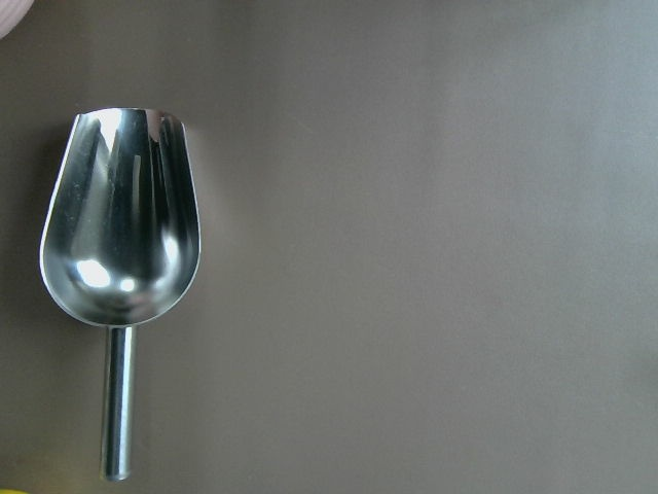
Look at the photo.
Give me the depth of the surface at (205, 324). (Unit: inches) 14 inches
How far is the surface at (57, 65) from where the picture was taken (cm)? 33 centimeters
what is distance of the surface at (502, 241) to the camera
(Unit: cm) 37 centimeters
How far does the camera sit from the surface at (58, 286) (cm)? 30 centimeters
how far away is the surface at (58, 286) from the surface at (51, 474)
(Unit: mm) 154 millimeters
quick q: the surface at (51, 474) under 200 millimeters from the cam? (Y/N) N
